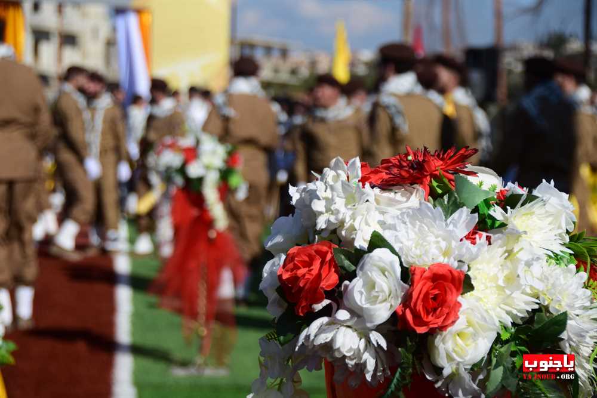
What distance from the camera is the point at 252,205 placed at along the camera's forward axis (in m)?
9.92

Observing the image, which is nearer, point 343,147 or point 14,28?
point 343,147

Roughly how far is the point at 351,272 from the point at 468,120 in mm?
7269

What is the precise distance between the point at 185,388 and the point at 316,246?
452 cm

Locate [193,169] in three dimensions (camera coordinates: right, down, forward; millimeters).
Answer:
(-832, -231, 7332)

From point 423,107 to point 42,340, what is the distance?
12.1 ft

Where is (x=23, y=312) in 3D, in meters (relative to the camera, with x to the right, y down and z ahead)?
(-2.35, 0.97, 7.93)

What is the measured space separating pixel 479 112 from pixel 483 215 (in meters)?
9.28

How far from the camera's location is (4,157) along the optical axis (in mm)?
7227

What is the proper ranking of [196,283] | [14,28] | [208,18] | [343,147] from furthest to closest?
[208,18] → [14,28] → [343,147] → [196,283]

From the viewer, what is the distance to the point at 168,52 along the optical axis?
789 inches

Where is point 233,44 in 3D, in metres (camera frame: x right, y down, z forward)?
(-2.09, -4.99, 29.95)

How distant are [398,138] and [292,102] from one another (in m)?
11.9

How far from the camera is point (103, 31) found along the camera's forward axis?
60688 mm

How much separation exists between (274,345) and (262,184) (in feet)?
25.4

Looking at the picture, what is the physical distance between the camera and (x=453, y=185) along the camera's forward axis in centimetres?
224

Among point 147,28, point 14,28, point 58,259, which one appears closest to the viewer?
point 58,259

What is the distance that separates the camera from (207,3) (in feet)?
67.1

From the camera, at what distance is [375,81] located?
30.2 ft

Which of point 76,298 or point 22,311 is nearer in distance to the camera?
point 22,311

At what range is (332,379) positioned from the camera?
7.48ft

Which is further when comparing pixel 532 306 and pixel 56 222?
pixel 56 222

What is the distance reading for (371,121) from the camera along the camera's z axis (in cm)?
791
